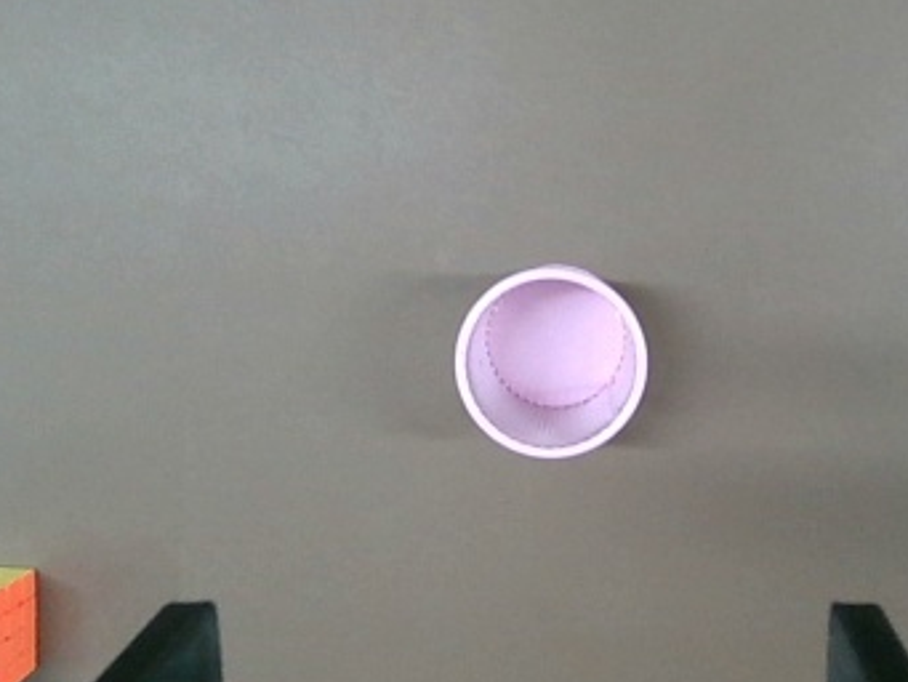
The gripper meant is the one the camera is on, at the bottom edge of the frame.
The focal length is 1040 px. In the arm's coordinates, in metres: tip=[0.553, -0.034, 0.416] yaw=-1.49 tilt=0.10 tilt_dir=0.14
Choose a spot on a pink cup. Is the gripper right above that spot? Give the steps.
Pink cup: pixel (549, 363)
Where the gripper would land: (578, 400)
Gap right in the image ≈ -0.015 m
Gap up in the image ≈ 0.020 m
Image right, in the arm's axes = (cos(yaw), sin(yaw)) = (cos(-1.49), sin(-1.49)) = (0.081, -0.997)
Image up, in the arm's axes = (-sin(yaw), cos(yaw)) = (0.997, 0.081)
Move = gap right × image right + gap up × image up = -0.015 × (0.081, -0.997) + 0.020 × (0.997, 0.081) = (0.019, 0.017) m
Goal = tip + move = (0.553, -0.034) + (0.019, 0.017) = (0.572, -0.017) m
Distance to move = √(0.019² + 0.017²) = 0.025 m
Lined up (within 0.02 m)? 0.025 ≥ 0.02, so no
